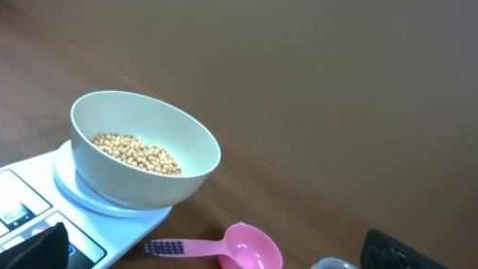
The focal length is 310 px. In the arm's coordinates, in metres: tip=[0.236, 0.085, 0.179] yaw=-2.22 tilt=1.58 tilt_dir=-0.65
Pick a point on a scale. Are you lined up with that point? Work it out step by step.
Scale: at (7, 203)
Going straight down, the gripper lands: below the image
Error right in the image ≈ -0.134 m
Error up in the image ≈ 0.155 m
Image right, in the arm's axes = (cos(yaw), sin(yaw)) = (cos(-2.22), sin(-2.22)) = (-0.605, -0.797)
Image up, in the arm's axes = (-sin(yaw), cos(yaw)) = (0.797, -0.605)
Move = error right × image right + error up × image up = -0.134 × (-0.605, -0.797) + 0.155 × (0.797, -0.605) = (0.205, 0.013) m
New position = tip + move = (0.236, 0.085) + (0.205, 0.013) = (0.441, 0.098) m
Distance to move = √(0.205² + 0.013²) = 0.205 m
Lined up (within 0.02 m)? 0.205 ≥ 0.02, so no
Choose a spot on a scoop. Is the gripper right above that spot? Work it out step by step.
Scoop: at (247, 241)
Going straight down, the gripper lands: below the image
Error right in the image ≈ 0.116 m
Error up in the image ≈ 0.211 m
Image right, in the arm's axes = (cos(yaw), sin(yaw)) = (cos(-2.22), sin(-2.22)) = (-0.605, -0.797)
Image up, in the arm's axes = (-sin(yaw), cos(yaw)) = (0.797, -0.605)
Move = error right × image right + error up × image up = 0.116 × (-0.605, -0.797) + 0.211 × (0.797, -0.605) = (0.098, -0.220) m
New position = tip + move = (0.236, 0.085) + (0.098, -0.220) = (0.334, -0.135) m
Distance to move = √(0.098² + (-0.220)²) = 0.241 m
Lined up (within 0.02 m)? 0.241 ≥ 0.02, so no
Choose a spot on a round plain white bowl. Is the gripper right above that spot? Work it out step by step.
Round plain white bowl: at (122, 112)
Going straight down, the gripper lands: below the image
Error right in the image ≈ -0.085 m
Error up in the image ≈ 0.297 m
Image right, in the arm's axes = (cos(yaw), sin(yaw)) = (cos(-2.22), sin(-2.22)) = (-0.605, -0.797)
Image up, in the arm's axes = (-sin(yaw), cos(yaw)) = (0.797, -0.605)
Move = error right × image right + error up × image up = -0.085 × (-0.605, -0.797) + 0.297 × (0.797, -0.605) = (0.288, -0.112) m
New position = tip + move = (0.236, 0.085) + (0.288, -0.112) = (0.524, -0.027) m
Distance to move = √(0.288² + (-0.112)²) = 0.309 m
Lined up (within 0.02 m)? 0.309 ≥ 0.02, so no
